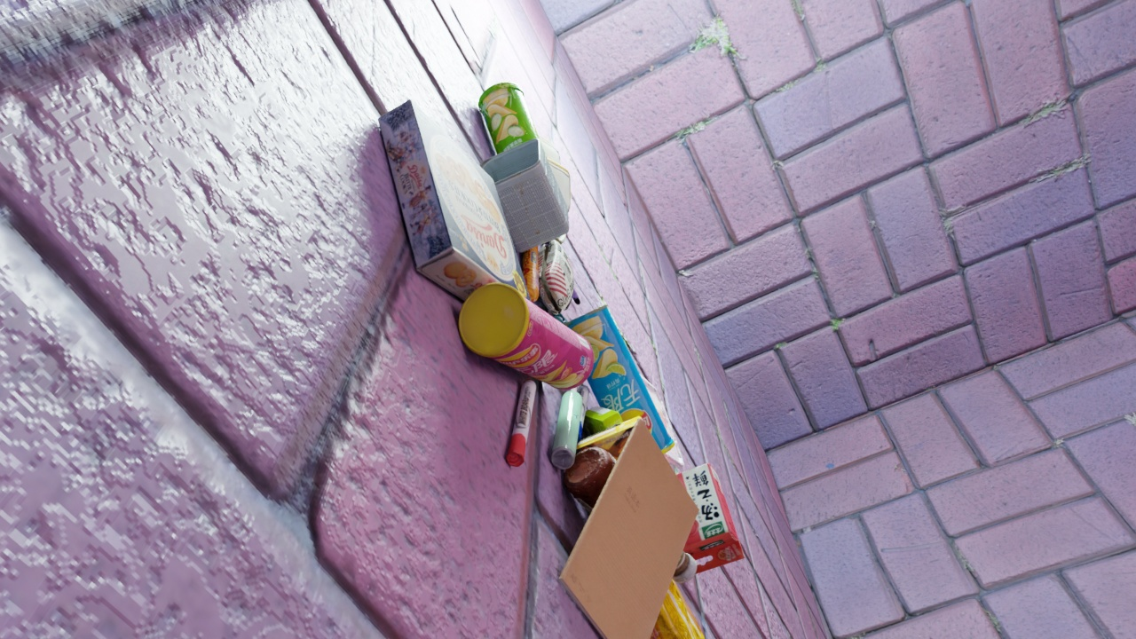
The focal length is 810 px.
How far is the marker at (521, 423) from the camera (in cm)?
80.8
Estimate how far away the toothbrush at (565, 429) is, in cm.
95.8
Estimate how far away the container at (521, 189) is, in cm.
107.2
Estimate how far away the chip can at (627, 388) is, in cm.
108.7
